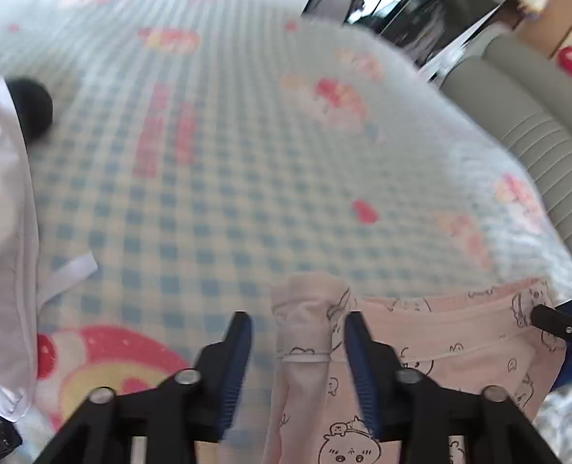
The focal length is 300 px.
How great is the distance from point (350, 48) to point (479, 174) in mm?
522

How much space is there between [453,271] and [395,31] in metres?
1.876

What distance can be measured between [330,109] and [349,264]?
13.62 inches

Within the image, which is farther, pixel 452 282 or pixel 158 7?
pixel 158 7

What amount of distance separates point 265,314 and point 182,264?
7.7cm

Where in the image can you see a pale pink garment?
[422,357]

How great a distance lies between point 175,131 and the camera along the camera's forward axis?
1.053 ft

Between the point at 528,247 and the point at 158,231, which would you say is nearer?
the point at 158,231

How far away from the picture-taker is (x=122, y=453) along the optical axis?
0.167ft

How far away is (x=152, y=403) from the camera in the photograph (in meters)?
0.064

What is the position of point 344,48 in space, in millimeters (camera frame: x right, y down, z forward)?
(169, -546, 748)

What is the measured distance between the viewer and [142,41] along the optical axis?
1.365 ft

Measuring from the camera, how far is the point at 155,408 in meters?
0.060

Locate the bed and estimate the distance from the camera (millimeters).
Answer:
[215, 156], 325 millimeters

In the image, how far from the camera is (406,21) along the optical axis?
4.846ft

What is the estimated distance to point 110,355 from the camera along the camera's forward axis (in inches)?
6.20

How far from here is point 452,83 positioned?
41.79 inches

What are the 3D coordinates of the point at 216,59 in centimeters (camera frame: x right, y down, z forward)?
(-12.4, -30.8, 45.7)

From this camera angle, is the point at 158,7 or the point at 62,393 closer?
the point at 62,393
